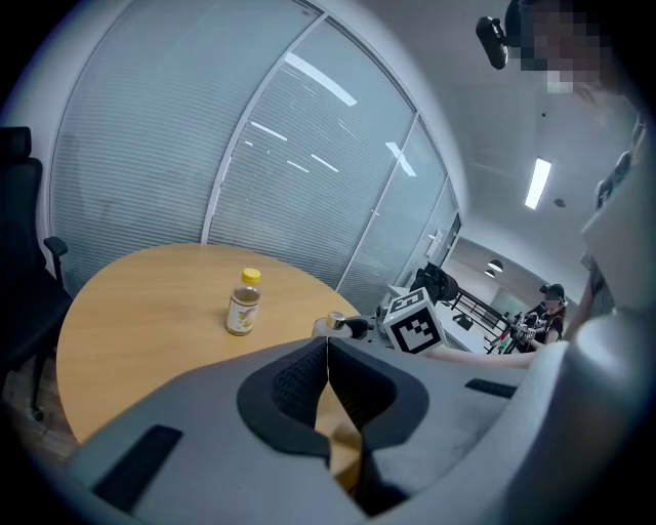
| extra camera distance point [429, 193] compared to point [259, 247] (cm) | 68 |
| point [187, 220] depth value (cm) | 61 |
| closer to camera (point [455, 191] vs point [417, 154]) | point [417, 154] |
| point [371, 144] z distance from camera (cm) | 94 |
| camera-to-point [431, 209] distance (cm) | 175 |
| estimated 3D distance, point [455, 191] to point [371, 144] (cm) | 198 |
